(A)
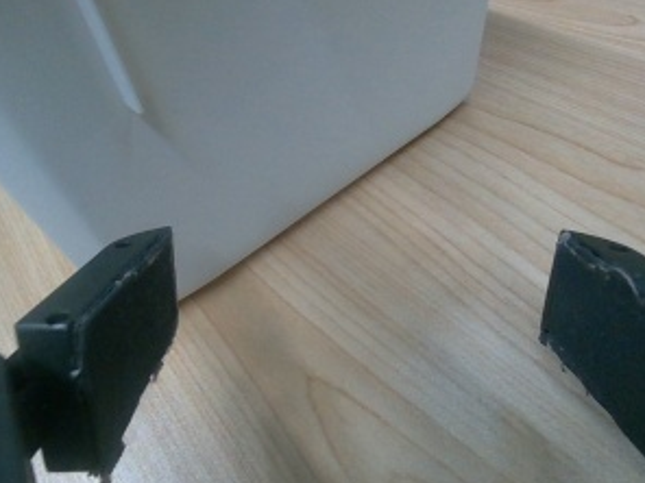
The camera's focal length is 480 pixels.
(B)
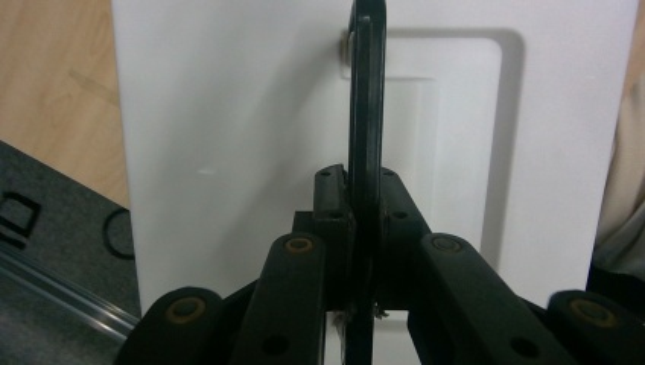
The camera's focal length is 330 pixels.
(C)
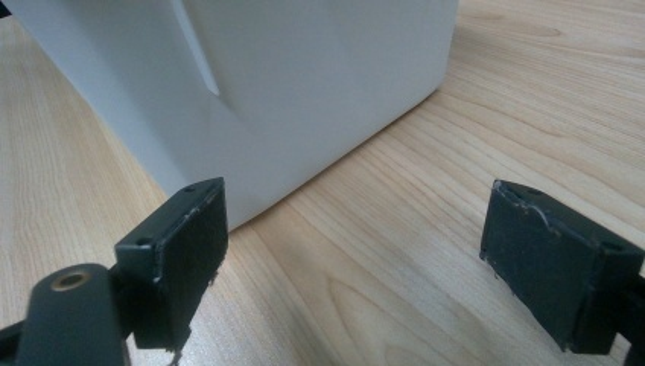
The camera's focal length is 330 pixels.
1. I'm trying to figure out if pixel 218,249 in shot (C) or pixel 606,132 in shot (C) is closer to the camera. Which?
pixel 218,249 in shot (C)
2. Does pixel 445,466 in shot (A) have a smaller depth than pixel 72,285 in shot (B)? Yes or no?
Yes.
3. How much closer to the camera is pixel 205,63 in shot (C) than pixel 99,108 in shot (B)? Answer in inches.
7.4
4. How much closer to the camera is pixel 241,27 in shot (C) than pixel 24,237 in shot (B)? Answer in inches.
42.8
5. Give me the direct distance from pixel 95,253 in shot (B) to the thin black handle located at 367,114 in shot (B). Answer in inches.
55.7
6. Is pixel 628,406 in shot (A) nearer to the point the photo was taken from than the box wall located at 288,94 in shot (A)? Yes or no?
Yes.
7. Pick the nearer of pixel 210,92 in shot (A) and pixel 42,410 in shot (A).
pixel 42,410 in shot (A)
